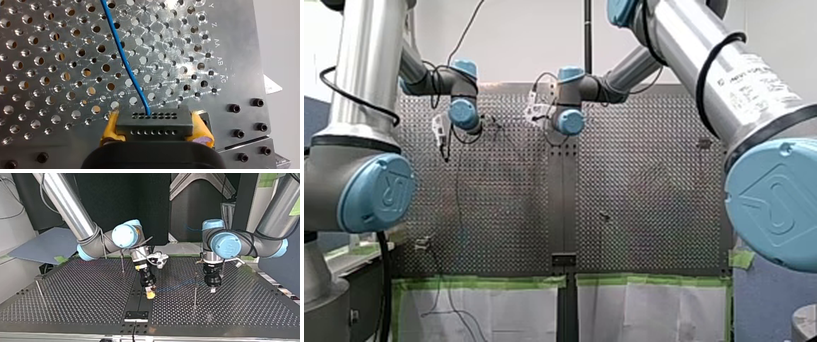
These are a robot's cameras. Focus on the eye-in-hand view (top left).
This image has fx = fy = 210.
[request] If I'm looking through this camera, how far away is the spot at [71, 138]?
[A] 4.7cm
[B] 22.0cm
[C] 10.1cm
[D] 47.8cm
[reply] B
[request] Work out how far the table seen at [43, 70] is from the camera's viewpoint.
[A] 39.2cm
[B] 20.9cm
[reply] B
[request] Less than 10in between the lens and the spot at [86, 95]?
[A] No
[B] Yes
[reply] B
